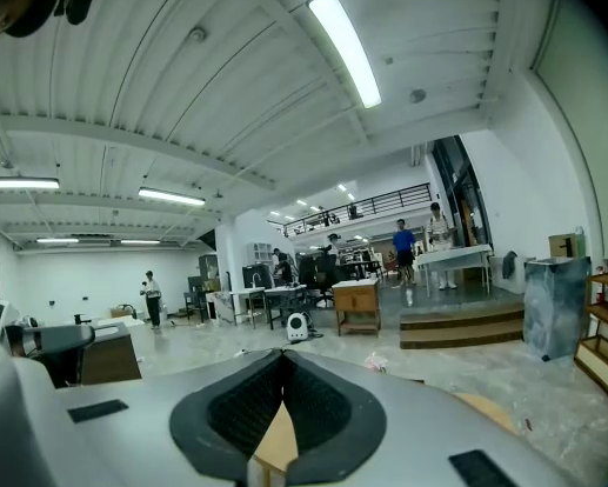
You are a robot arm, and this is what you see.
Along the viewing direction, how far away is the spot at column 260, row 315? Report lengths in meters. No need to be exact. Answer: 4.1
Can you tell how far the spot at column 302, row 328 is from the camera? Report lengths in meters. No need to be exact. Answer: 2.5
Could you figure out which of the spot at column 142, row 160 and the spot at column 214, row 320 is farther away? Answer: spot at column 214, row 320
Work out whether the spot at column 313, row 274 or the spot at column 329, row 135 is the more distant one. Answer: spot at column 313, row 274
